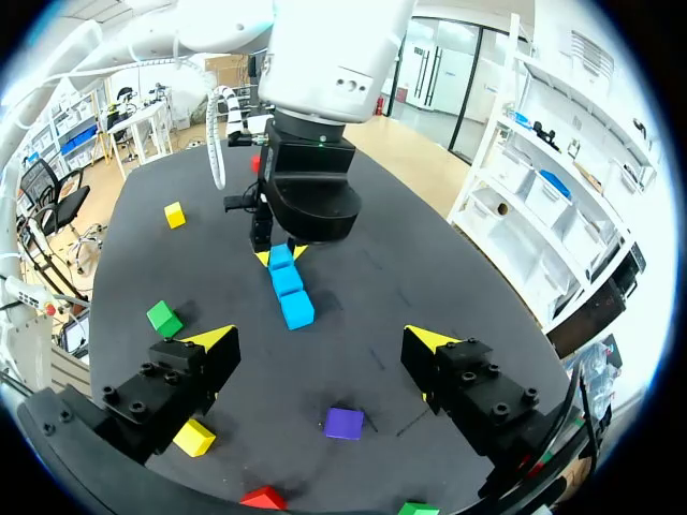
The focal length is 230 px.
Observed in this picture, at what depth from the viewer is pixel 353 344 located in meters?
0.24

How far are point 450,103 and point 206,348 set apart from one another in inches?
152.01

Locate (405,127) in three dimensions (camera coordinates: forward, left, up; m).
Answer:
(3.399, -1.328, 2.157)

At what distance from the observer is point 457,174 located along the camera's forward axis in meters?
2.35

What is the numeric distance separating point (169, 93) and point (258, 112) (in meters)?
1.96

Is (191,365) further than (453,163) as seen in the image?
No

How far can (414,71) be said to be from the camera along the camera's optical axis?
108.05 inches

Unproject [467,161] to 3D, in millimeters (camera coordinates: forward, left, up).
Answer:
(2676, -2008, 1292)

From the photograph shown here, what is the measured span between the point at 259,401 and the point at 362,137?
3027 mm

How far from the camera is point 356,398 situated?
0.20 m

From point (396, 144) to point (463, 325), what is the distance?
2934 mm

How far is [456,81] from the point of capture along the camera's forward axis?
221.5 cm

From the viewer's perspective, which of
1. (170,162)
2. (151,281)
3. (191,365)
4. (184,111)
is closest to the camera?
(191,365)

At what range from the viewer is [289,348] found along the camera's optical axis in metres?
0.23

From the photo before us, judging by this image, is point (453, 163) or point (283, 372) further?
point (453, 163)

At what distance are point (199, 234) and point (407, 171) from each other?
7.409 feet

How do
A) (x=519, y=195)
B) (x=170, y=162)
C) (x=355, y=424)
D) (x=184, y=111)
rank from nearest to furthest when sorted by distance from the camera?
(x=355, y=424)
(x=170, y=162)
(x=519, y=195)
(x=184, y=111)

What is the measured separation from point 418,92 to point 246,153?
12.516 ft

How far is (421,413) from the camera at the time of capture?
18.8 centimetres

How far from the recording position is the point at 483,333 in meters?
0.26

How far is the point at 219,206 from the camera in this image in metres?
0.38

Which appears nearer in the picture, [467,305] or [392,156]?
[467,305]

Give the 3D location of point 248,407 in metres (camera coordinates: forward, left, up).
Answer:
(0.181, 0.083, -0.161)
